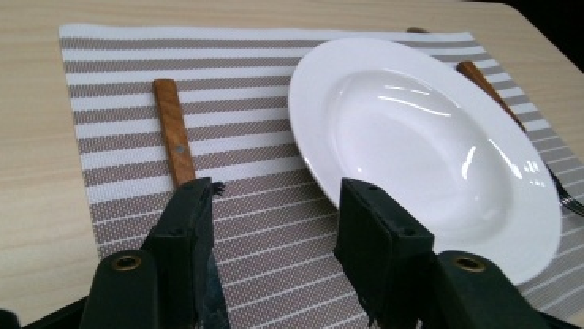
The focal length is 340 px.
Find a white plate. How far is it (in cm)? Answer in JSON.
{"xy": [401, 128], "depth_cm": 28.0}
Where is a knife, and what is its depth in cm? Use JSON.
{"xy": [214, 328], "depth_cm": 17.0}
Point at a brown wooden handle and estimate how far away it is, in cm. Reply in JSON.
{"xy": [170, 111], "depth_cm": 22.4}
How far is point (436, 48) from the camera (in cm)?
37.8
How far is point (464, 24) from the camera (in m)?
0.432
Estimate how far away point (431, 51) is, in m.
0.373
